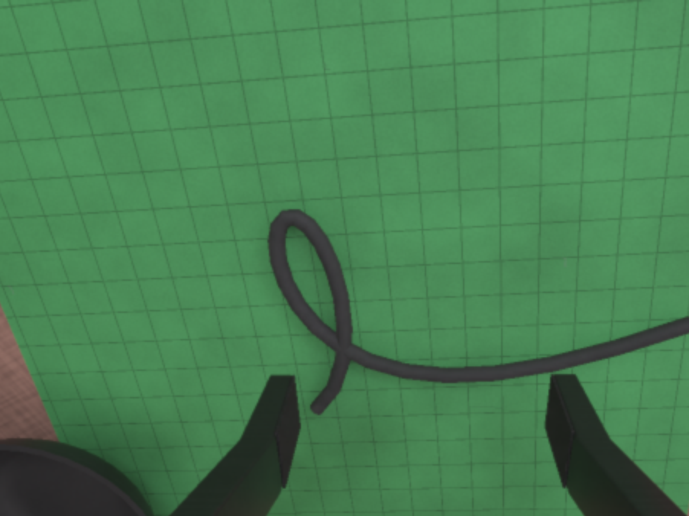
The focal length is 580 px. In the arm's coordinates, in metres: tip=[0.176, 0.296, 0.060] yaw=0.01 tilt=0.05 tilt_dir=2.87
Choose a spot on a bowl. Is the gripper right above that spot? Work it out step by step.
Bowl: at (28, 499)
Spot straight below the gripper: (425, 318)
Offset right in the picture ≈ -0.184 m
Offset up in the picture ≈ -0.099 m
Picture right, in the arm's axes = (cos(yaw), sin(yaw)) = (cos(0.01), sin(0.01)) = (1.000, 0.010)
Picture up, in the arm's axes = (-sin(yaw), cos(yaw)) = (-0.010, 1.000)
Move = offset right × picture right + offset up × picture up = -0.184 × (1.000, 0.010) + (-0.099) × (-0.010, 1.000) = (-0.183, -0.101) m
New position = tip + move = (0.176, 0.296) + (-0.183, -0.101) = (-0.007, 0.195) m
Length of the move = √((-0.183)² + (-0.101)²) = 0.209 m
Lined up (within 0.02 m)? 0.209 ≥ 0.02, so no
